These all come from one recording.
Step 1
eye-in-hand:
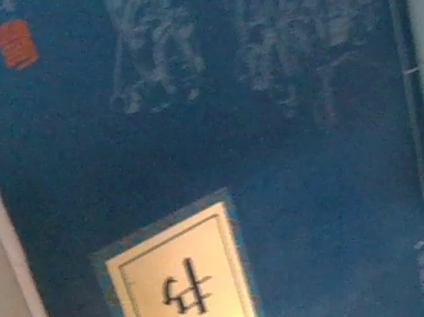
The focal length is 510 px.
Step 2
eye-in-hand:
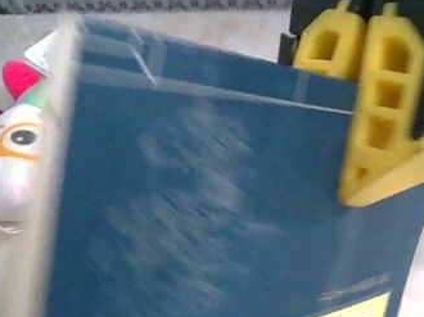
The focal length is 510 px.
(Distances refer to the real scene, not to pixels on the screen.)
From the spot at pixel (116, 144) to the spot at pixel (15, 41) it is 0.703 m.
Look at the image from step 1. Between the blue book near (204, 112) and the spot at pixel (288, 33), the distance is 0.032 m.
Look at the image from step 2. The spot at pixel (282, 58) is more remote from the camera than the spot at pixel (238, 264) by 0.034 m.
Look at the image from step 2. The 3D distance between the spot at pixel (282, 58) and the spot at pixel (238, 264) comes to 0.077 m.
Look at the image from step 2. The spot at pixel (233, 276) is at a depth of 0.146 m.
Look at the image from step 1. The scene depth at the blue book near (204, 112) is 0.107 m.
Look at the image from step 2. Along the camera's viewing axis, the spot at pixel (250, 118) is 0.131 m out.
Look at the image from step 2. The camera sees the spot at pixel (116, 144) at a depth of 0.108 m.
